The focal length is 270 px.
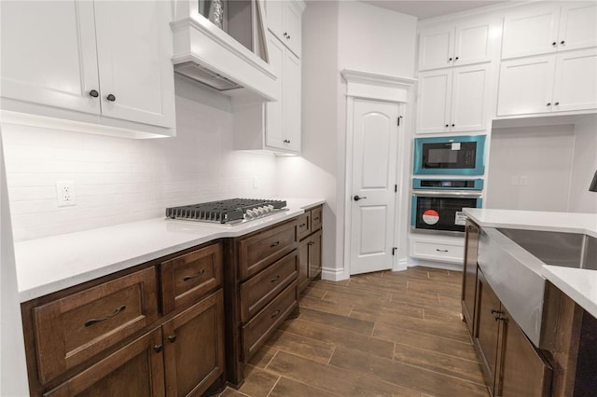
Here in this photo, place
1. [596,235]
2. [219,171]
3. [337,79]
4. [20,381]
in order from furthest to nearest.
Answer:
1. [337,79]
2. [219,171]
3. [596,235]
4. [20,381]

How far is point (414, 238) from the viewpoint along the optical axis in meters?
3.52

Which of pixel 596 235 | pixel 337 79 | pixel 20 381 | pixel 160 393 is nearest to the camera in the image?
pixel 20 381

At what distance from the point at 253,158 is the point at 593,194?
142 inches

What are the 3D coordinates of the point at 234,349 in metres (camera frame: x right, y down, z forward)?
(-0.36, 0.85, 1.52)

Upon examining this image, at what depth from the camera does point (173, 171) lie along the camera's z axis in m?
1.91

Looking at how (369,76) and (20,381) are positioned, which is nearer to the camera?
(20,381)

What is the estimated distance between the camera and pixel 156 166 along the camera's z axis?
1778 millimetres

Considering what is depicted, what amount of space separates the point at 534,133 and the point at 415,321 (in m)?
2.96

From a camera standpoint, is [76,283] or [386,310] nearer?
[76,283]

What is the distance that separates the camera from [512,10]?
301 cm

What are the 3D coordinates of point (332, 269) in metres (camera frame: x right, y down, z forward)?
(0.40, 0.83, 3.13)

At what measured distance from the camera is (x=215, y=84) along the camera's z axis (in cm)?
196

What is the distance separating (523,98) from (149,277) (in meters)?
3.99

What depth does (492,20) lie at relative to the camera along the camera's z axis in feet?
10.1

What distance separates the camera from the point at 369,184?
320 cm

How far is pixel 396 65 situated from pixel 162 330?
3.47 meters

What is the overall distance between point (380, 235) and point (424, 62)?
2.22 m

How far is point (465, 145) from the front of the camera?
3.23 meters

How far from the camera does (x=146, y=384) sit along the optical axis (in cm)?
108

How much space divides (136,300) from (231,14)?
215 cm

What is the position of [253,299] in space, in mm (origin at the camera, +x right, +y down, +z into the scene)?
(-279, 623, 1654)
